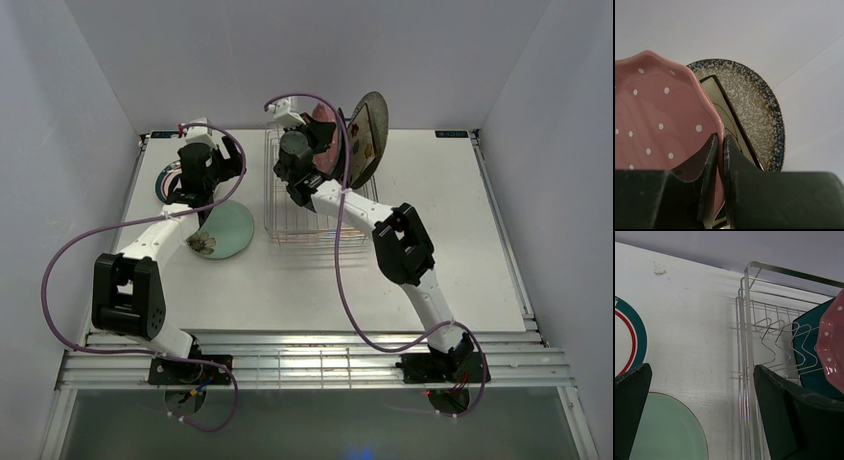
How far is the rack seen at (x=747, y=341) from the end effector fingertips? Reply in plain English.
My estimate: 15.3cm.

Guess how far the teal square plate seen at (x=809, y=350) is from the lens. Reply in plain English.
Its depth is about 36.5cm.

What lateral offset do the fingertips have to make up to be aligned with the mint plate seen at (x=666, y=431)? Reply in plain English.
Best guess: 6.0cm left.

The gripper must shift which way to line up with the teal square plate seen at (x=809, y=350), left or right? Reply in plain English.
Looks like right.

